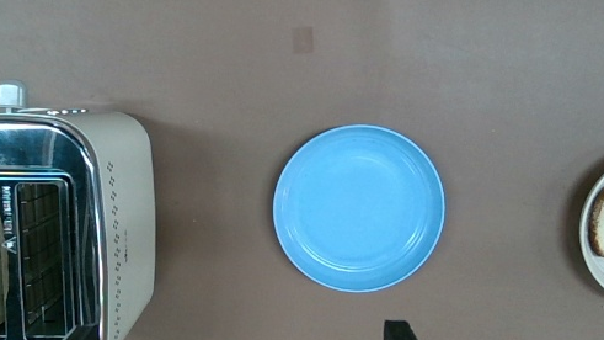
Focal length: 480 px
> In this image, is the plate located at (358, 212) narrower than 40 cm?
yes
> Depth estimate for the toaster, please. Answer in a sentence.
It's roughly 39 cm from the lens.
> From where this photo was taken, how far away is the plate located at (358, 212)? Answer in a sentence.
That's 57 cm.
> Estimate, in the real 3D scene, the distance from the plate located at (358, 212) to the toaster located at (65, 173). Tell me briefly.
Roughly 33 cm in a straight line.
